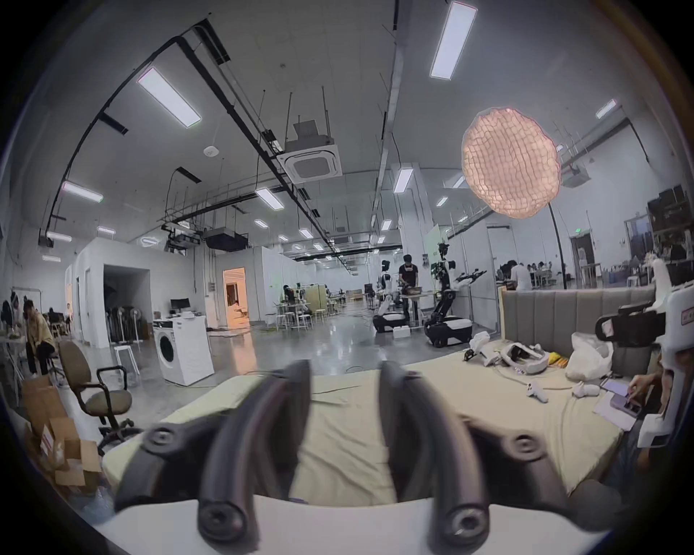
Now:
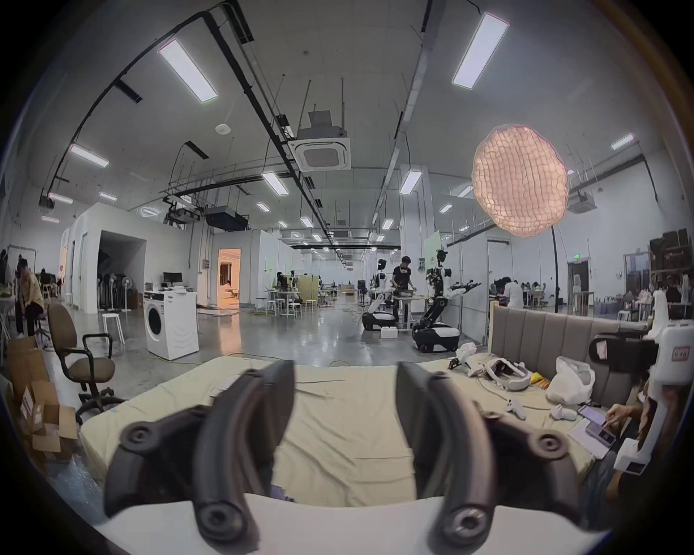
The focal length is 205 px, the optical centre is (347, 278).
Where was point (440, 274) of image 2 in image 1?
[445, 267]
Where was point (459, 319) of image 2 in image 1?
[470, 310]
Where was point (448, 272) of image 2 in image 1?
[452, 264]
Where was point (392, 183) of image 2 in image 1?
[385, 183]
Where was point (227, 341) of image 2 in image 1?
[242, 361]
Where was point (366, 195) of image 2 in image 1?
[362, 199]
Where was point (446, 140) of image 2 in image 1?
[432, 133]
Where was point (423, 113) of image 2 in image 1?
[406, 110]
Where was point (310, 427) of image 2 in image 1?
[329, 437]
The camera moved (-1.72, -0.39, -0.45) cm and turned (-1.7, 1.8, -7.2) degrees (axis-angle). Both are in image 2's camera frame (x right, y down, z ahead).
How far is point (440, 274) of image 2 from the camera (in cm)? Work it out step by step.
In image 1: (445, 267)
Lens distortion: too large to triangulate
Depth by eye ≈ 278.8 cm
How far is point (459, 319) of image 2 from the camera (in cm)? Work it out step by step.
In image 1: (470, 310)
Lens distortion: too large to triangulate
Depth by eye ≈ 354.4 cm
